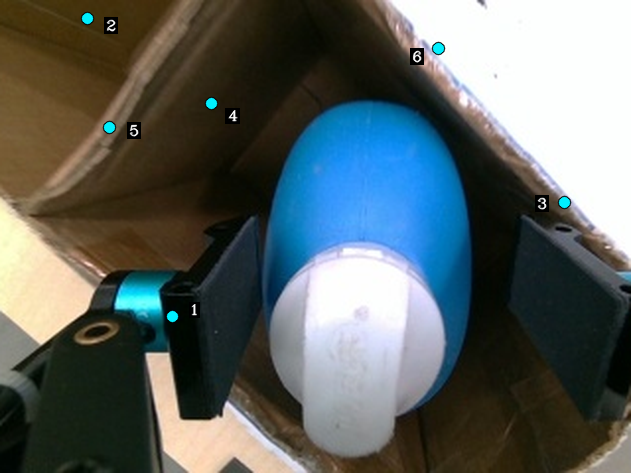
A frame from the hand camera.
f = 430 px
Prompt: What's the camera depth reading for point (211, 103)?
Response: 16 centimeters

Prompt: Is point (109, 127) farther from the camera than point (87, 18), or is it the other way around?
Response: point (87, 18)

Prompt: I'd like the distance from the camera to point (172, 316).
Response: 7 centimeters

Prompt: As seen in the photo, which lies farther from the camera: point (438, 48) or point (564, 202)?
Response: point (438, 48)

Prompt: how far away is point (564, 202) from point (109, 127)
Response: 11 centimeters

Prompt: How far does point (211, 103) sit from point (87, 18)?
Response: 12 centimeters

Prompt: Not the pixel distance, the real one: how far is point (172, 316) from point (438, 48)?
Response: 23 centimeters

